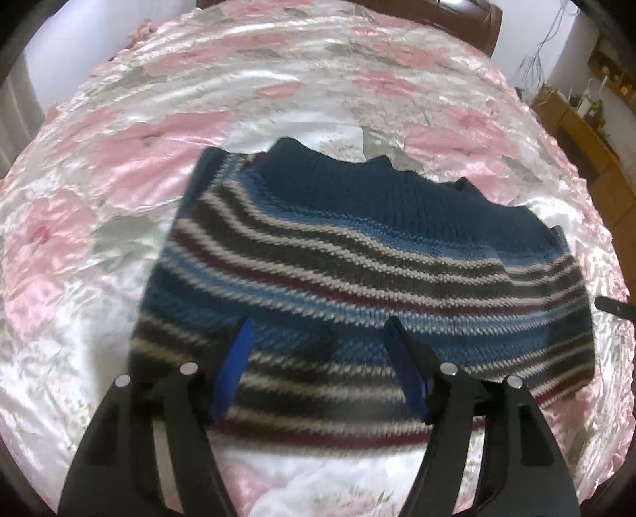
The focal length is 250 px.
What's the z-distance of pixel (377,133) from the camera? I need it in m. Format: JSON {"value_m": 0.301}
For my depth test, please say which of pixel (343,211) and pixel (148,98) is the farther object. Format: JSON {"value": "pixel (148,98)"}
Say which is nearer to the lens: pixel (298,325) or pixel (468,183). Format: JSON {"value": "pixel (298,325)"}
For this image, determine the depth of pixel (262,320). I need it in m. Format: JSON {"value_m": 0.154}
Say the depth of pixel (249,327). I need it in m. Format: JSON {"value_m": 0.107}
